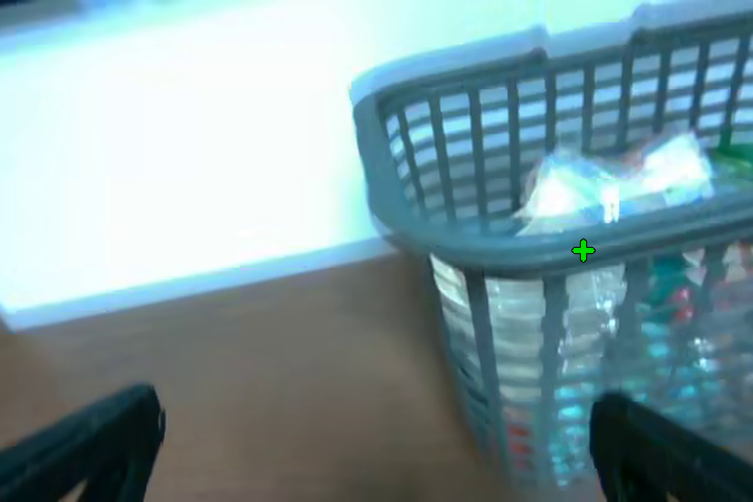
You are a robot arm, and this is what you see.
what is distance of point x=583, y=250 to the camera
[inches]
6.3

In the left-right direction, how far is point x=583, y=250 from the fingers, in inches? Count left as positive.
-2.9

